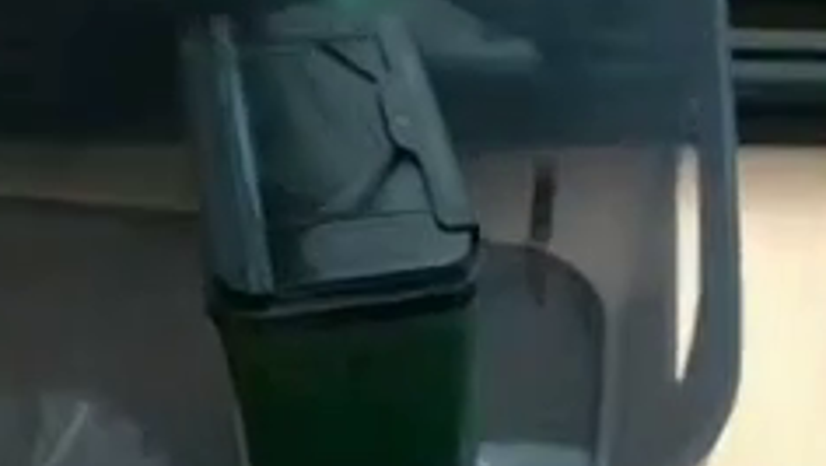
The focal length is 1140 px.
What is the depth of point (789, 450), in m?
0.22
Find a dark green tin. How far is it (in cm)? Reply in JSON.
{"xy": [334, 299], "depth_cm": 12.9}
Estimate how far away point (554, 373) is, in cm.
22.7
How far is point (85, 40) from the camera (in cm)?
23.5
